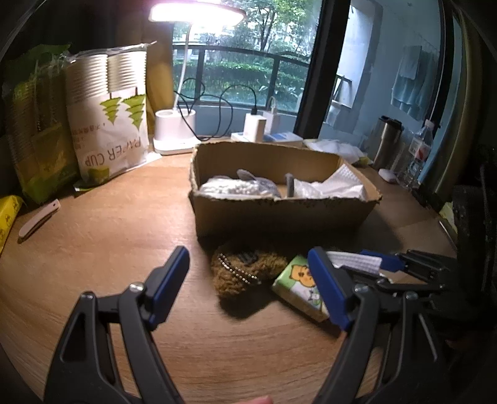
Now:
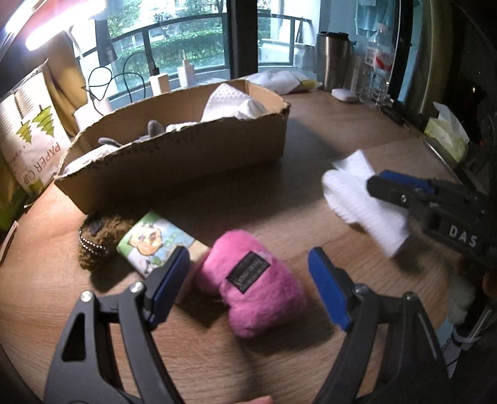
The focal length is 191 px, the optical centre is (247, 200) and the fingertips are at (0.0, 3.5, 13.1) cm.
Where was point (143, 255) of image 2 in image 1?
[306, 287]
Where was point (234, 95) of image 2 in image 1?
[352, 177]
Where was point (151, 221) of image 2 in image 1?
[304, 262]
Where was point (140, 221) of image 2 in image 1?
[294, 260]
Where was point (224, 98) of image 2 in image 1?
[345, 177]
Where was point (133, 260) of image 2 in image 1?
[297, 291]
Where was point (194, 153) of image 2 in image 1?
[327, 214]
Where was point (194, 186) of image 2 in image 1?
[309, 236]
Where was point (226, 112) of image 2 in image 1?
[346, 189]
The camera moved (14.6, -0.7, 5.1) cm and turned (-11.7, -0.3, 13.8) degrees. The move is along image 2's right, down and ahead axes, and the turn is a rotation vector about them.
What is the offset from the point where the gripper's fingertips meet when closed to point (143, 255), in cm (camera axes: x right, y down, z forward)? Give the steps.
In image 1: (306, 287)
Lens distortion: too large to triangulate
Depth ≈ 11.9 cm
Right of the camera ≈ -7.4 cm
Down from the camera ≈ 4.0 cm
Offset = (right, down, depth) - fingertips = (-7.4, 4.0, 11.9) - (0.0, 3.5, 13.1) = (-7.4, 0.5, -1.2) cm
Between the fingers? no
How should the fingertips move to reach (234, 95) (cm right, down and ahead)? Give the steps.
In image 1: (352, 177)
Lens distortion: too large to triangulate
Depth ≈ 17.3 cm
Right of the camera ≈ -1.3 cm
Down from the camera ≈ -10.7 cm
Offset = (right, down, depth) - fingertips = (-1.3, -10.7, 17.3) - (0.0, 3.5, 13.1) = (-1.3, -14.2, 4.2) cm
Between the fingers? no
